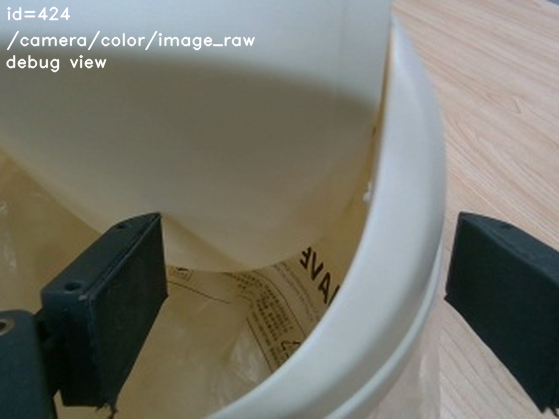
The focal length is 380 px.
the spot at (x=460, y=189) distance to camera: 0.269 m.
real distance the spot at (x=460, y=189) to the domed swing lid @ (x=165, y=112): 0.233 m.
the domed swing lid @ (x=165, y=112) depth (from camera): 0.097 m.
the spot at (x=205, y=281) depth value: 0.233 m.
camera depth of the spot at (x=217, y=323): 0.220 m.
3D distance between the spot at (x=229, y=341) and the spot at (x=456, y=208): 0.173 m.
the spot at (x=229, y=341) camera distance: 0.215 m.
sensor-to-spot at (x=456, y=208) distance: 0.260 m.
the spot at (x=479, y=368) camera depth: 0.197 m.
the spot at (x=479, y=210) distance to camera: 0.257 m.
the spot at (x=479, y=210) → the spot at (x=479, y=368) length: 0.106 m.
